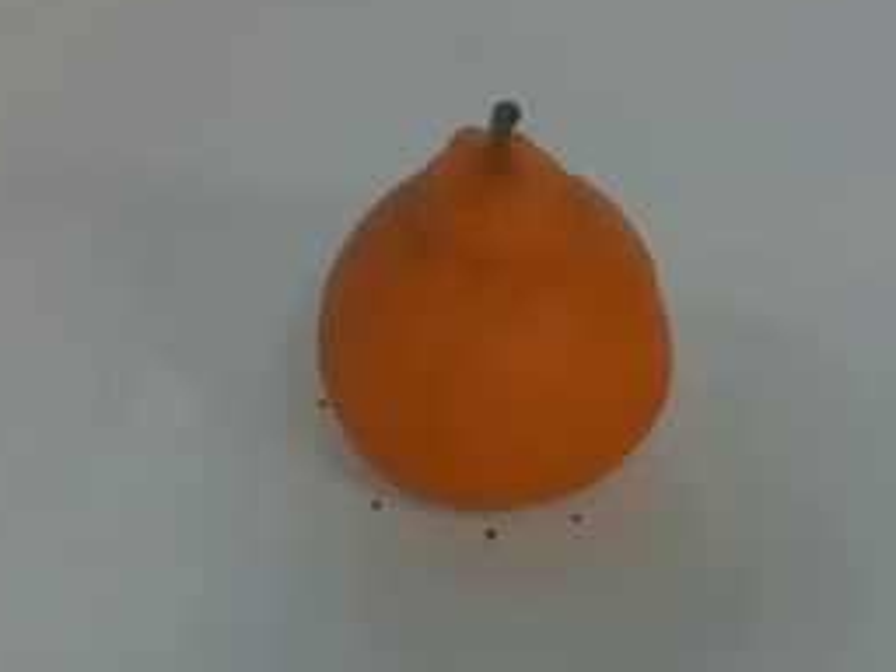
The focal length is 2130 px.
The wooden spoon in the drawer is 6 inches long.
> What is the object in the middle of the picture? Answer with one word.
Orange
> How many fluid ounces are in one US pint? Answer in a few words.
16 US fluid ounces
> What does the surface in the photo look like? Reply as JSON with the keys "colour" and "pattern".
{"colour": "pale grey", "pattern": "plain"}
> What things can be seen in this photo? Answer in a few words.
An orange with a stem, and a few small dark specks
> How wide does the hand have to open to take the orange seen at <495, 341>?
8 centimeters
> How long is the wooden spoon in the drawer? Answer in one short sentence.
The wooden spoon is 6 inches long.
